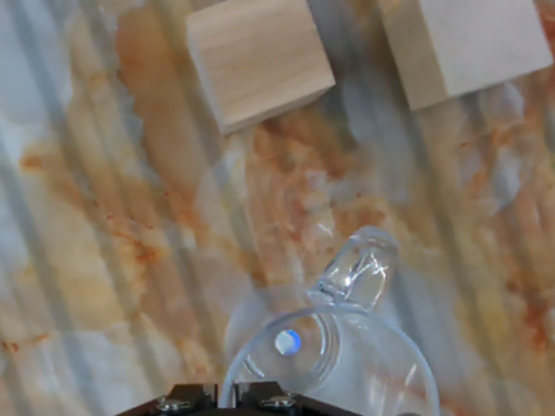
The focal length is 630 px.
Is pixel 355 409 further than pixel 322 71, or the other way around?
pixel 355 409

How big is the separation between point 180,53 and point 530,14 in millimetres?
193

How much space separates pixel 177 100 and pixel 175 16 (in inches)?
1.97

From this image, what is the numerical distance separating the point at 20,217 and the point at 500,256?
0.977ft

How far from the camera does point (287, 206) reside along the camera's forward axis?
1.278ft

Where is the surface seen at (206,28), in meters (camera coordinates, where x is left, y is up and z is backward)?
(0.036, 0.091, -0.320)

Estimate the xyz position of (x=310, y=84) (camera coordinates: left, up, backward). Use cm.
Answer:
(-1.7, 6.3, -32.8)

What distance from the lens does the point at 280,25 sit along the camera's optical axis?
32.5cm

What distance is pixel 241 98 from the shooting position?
324mm

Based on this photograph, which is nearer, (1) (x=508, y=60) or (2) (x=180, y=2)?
(1) (x=508, y=60)

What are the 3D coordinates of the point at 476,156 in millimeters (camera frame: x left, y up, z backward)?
(-123, 32, -403)

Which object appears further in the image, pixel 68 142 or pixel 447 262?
pixel 447 262

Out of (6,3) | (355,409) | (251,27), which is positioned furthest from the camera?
(355,409)

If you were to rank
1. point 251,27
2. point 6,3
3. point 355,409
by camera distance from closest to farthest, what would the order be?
point 251,27, point 6,3, point 355,409

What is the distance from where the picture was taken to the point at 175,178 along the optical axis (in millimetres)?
381

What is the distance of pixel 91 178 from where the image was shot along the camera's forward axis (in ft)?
1.228

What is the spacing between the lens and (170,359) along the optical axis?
1.258 feet

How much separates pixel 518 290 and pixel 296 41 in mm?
214

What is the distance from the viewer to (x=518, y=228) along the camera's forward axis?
16.06 inches

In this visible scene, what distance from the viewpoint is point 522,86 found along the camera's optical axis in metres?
0.406

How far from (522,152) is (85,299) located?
28.6 centimetres

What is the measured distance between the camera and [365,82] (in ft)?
1.291

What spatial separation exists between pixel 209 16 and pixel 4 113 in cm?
14.2
